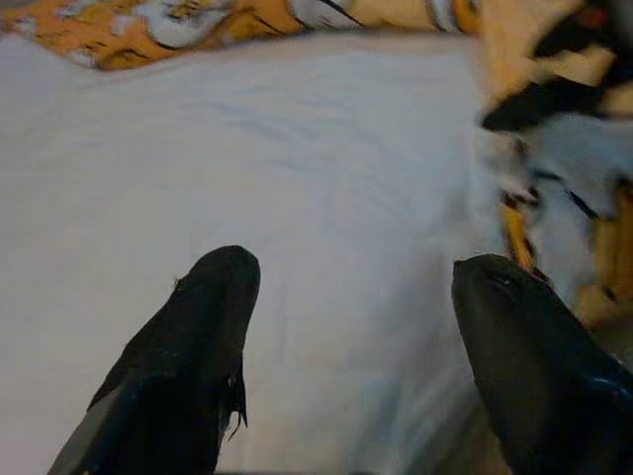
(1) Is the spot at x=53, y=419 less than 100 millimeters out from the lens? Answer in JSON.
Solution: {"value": false}
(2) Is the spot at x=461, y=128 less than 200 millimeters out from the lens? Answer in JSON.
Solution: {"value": false}
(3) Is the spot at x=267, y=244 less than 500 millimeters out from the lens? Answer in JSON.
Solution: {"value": true}
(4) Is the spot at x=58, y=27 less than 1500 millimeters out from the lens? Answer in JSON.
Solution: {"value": true}
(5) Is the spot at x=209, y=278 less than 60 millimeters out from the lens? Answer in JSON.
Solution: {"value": false}
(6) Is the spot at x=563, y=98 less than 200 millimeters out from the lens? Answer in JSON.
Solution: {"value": false}
